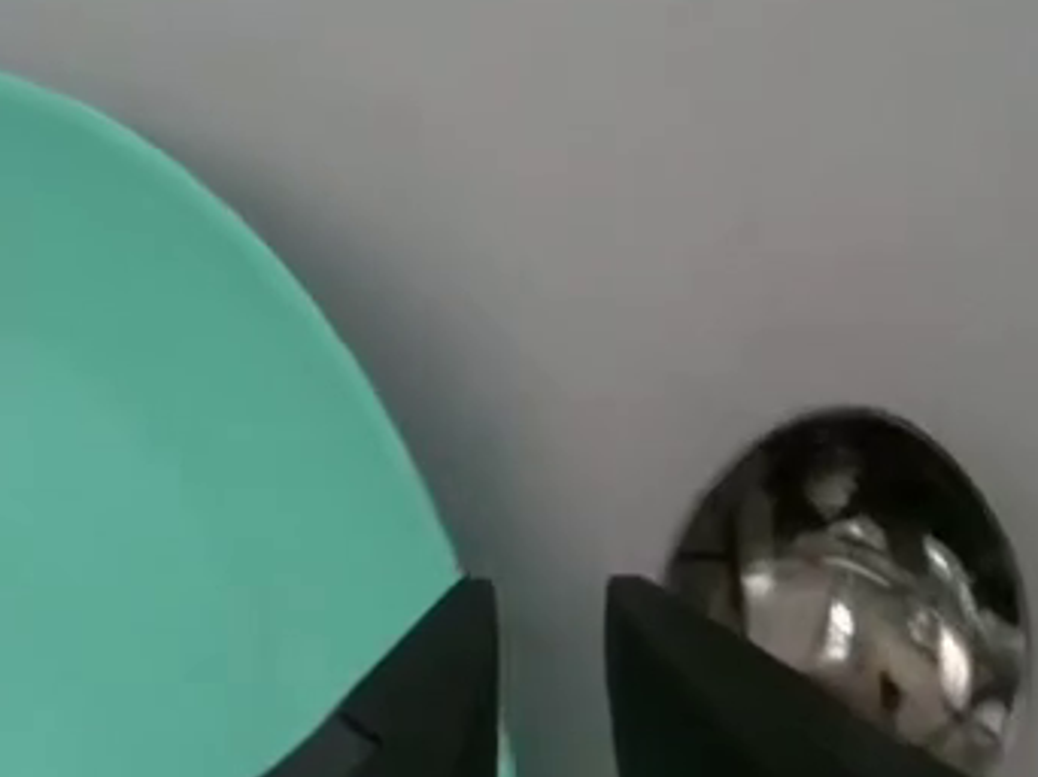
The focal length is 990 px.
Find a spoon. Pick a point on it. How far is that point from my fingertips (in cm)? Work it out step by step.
Where the fingertips would meet: at (561, 620), depth ≈ 10.9 cm
Spoon: at (857, 581), depth ≈ 10.7 cm
Ahead = object depth - fingertip depth = 10.7 - 10.9 = -0.2 cm
Right of the fingertips ≈ 3.2 cm
Down from the fingertips ≈ -0.4 cm
Distance = sqrt(ahead^2 + right^2 + down^2) = sqrt((-0.2)^2 + 3.2^2 + (-0.4)^2) = 3.2 cm
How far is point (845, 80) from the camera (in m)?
0.12
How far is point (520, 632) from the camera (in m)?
0.13
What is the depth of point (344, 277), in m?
0.14
